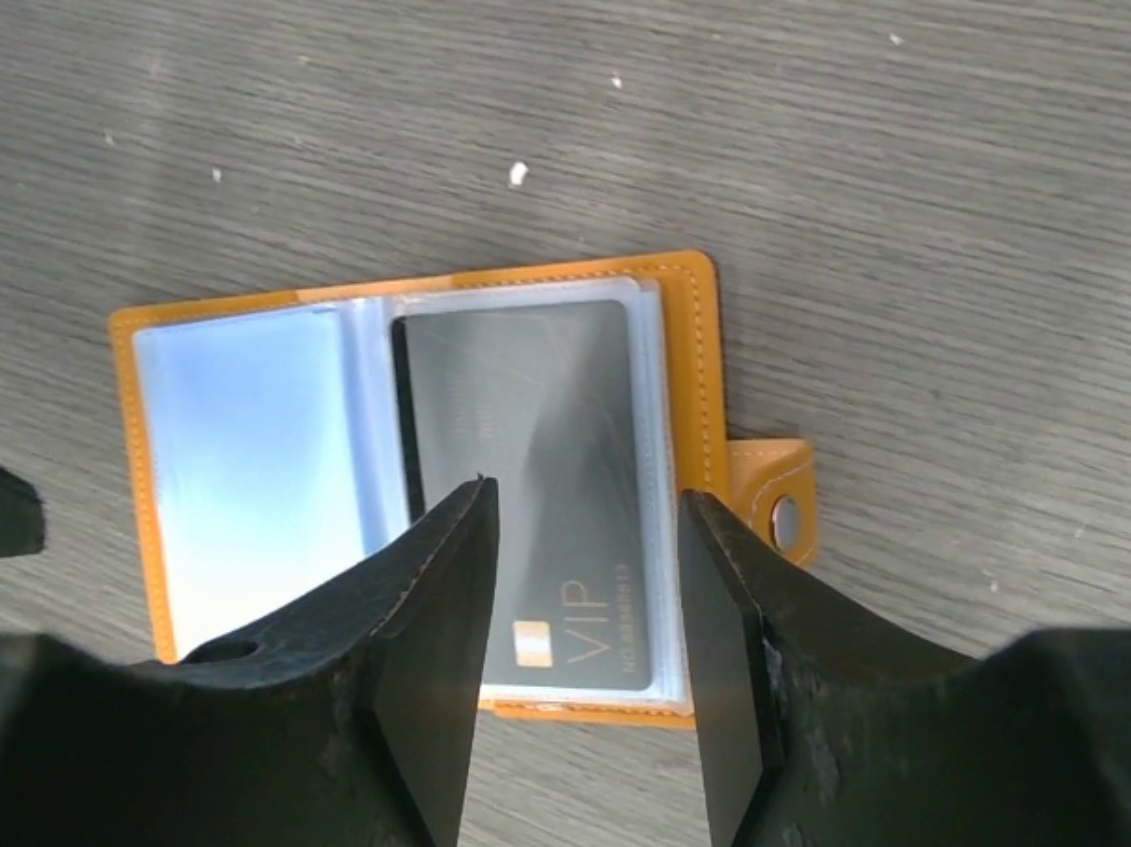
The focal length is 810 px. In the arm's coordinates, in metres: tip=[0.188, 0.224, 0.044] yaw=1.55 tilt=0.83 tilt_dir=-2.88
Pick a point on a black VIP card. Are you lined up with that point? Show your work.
Black VIP card: at (517, 405)
Spot straight below the gripper: (613, 486)
Offset right in the picture ≈ -0.021 m
Offset up in the picture ≈ 0.017 m
Picture right, in the arm's axes = (cos(yaw), sin(yaw)) = (cos(1.55), sin(1.55)) = (0.021, 1.000)
Picture up, in the arm's axes = (-sin(yaw), cos(yaw)) = (-1.000, 0.021)
Move = offset right × picture right + offset up × picture up = -0.021 × (0.021, 1.000) + 0.017 × (-1.000, 0.021) = (-0.017, -0.021) m
Target = tip + move = (0.188, 0.224) + (-0.017, -0.021) = (0.171, 0.203) m
Distance to move = √((-0.017)² + (-0.021)²) = 0.027 m
Lined up (within 0.02 m)? 0.027 ≥ 0.02, so no
